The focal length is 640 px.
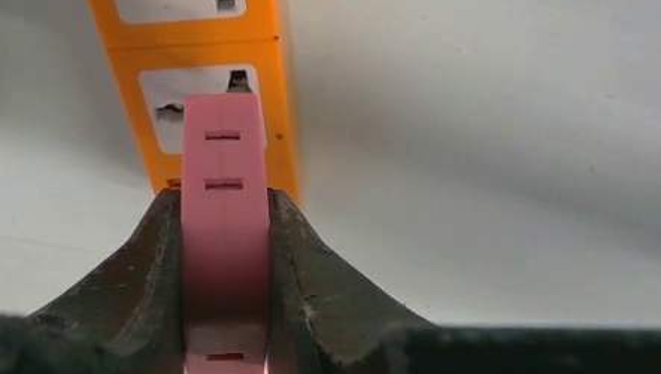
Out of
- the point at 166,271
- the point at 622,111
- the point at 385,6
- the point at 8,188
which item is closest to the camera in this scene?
the point at 166,271

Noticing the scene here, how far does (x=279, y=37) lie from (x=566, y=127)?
0.118m

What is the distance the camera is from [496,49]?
0.689 feet

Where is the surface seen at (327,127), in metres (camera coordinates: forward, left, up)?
(0.235, 0.002, 0.022)

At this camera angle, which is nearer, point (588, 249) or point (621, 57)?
point (621, 57)

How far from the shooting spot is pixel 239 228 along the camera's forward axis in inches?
4.73

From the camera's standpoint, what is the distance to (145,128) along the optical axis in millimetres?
192

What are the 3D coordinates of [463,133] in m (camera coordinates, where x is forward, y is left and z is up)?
(0.238, -0.046, 0.020)

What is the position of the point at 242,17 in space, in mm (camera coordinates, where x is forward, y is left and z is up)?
(162, 23, 44)

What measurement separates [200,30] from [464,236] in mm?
161

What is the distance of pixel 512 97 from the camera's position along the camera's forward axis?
8.88 inches

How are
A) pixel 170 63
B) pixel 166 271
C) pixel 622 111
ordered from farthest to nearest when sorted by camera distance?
pixel 622 111 > pixel 170 63 > pixel 166 271

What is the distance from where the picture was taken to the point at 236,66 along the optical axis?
0.174 metres

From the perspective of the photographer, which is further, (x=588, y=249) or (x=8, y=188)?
(x=588, y=249)

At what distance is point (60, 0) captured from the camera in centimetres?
19.1

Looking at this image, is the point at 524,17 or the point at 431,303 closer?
the point at 524,17

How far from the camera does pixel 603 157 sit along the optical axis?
24.8 centimetres

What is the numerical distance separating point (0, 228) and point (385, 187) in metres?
0.177

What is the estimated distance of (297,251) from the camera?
105mm

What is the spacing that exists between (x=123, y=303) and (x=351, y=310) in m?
0.029

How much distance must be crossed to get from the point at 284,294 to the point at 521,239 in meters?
0.210

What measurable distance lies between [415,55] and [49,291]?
9.01 inches

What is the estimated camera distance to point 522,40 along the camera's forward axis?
208mm
